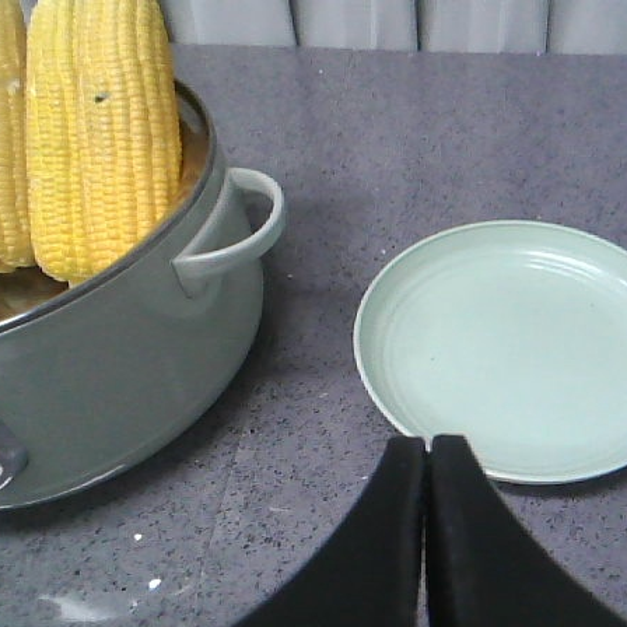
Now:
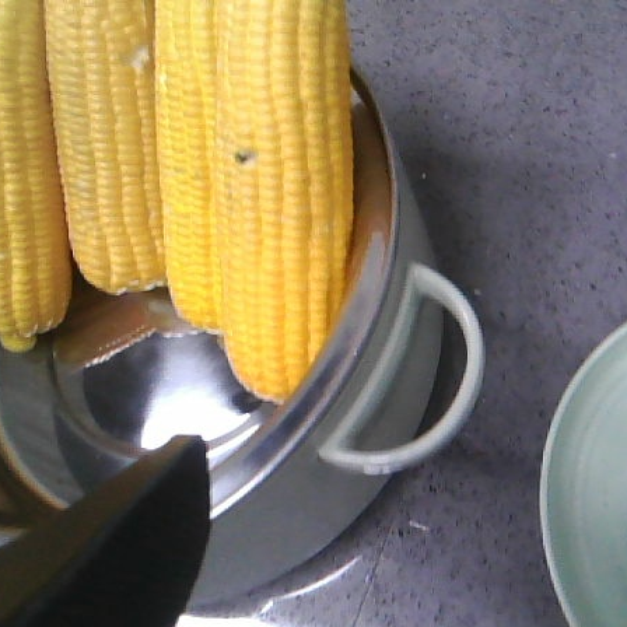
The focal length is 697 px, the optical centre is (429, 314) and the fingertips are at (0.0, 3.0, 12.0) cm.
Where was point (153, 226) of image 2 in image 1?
[19, 207]
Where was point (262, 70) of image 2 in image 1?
[112, 44]
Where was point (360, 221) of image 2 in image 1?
[188, 154]
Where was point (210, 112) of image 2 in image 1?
[71, 97]
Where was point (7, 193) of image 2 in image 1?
out of view
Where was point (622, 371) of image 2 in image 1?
[403, 287]
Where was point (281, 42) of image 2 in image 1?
[124, 28]
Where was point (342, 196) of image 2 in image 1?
[172, 129]
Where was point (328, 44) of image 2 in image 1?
[155, 35]
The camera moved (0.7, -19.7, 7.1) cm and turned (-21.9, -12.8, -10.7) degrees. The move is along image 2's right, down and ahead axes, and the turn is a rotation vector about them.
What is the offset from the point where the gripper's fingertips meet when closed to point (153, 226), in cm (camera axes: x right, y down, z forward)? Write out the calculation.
Match in image 1: (19, 207)
Lens distortion: small
With the camera's turn undone = (19, 207) rotated by (21.9, 12.8, 10.7) degrees = (214, -139)
Disparity in y = -139 − 226 = -365 px
Pixels from centre = -139 − 314 = -453 px
Depth = (focal length × move down − pixels from centre × move ahead) ÷ disparity = (697 × (-19.7) − (-453) × 7.1) ÷ (-365) = (-13730.9 − (-3216.3)) ÷ (-365) = -10514.6 ÷ (-365) = 28.8 cm
Right of the camera = (x − centre x) × depth ÷ focal length = (153 − 429) × 28.8 ÷ 697 = -11.4 cm
Down from the camera = (y − centre y) × depth ÷ focal length = (226 − 314) × 28.8 ÷ 697 = -3.6 cm
From the fingertips = (right, down, depth) − fingertips = (-11.4, -3.6, 28.8) − (0.0, 3.0, 12.0) = (-11.4, -6.6, 16.8) cm
Would closing now pinch that exact spot? no
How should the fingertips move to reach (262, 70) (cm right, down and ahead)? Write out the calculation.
Match in image 1: (112, 44)
Lens distortion: small
With the camera's turn undone = (112, 44) rotated by (21.9, 12.8, 10.7) degrees = (318, -354)
Disparity in y = -354 − 70 = -424 px
Pixels from centre = -354 − 314 = -668 px
Depth = (focal length × move down − pixels from centre × move ahead) ÷ disparity = (697 × (-19.7) − (-668) × 7.1) ÷ (-424) = (-13730.9 − (-4742.8)) ÷ (-424) = -8988.1 ÷ (-424) = 21.2 cm
Right of the camera = (x − centre x) × depth ÷ focal length = (262 − 429) × 21.2 ÷ 697 = -5.1 cm
Down from the camera = (y − centre y) × depth ÷ focal length = (70 − 314) × 21.2 ÷ 697 = -7.4 cm
From the fingertips = (right, down, depth) − fingertips = (-5.1, -7.4, 21.2) − (0.0, 3.0, 12.0) = (-5.1, -10.4, 9.2) cm
Would closing now pinch that exact spot? no
